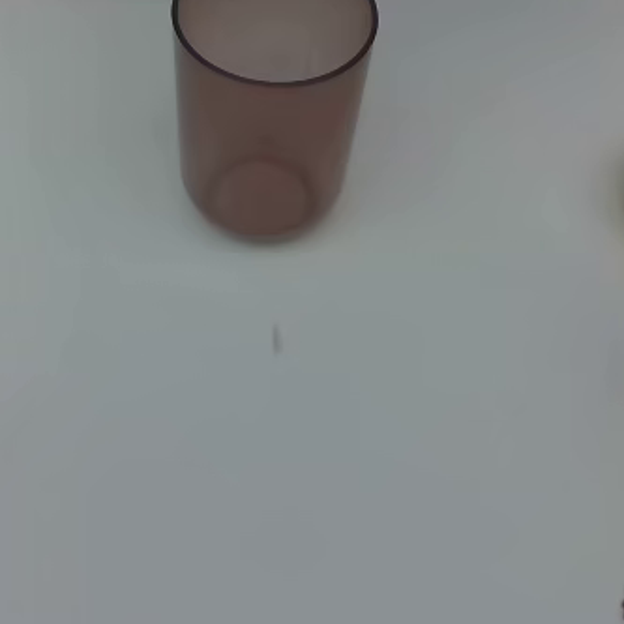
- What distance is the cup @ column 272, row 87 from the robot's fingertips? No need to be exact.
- Around 24 centimetres
